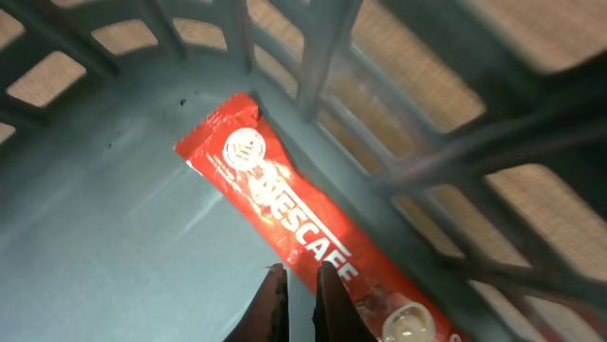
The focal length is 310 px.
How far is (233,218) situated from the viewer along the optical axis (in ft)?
0.48

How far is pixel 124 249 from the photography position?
146 mm

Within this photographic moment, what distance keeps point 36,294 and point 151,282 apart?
5.5cm

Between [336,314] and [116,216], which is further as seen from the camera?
[116,216]

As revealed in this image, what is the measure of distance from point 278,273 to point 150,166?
3.86 inches

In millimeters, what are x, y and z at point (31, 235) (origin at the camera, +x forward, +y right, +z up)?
(147, -132, -31)

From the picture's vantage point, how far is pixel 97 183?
15.0cm

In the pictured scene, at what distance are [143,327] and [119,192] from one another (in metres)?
0.06

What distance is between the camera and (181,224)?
0.15m

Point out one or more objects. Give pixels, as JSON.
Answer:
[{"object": "red Nescafe sachet", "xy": [284, 205]}]

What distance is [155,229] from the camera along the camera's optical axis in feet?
0.48

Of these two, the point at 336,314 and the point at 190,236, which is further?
the point at 190,236

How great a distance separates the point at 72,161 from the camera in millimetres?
151

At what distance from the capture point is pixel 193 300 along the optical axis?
0.14 m

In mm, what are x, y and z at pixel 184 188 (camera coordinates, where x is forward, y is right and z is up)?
(149, -58, -8)

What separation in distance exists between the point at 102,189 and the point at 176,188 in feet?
0.12

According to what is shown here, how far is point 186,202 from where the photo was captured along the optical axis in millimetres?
148
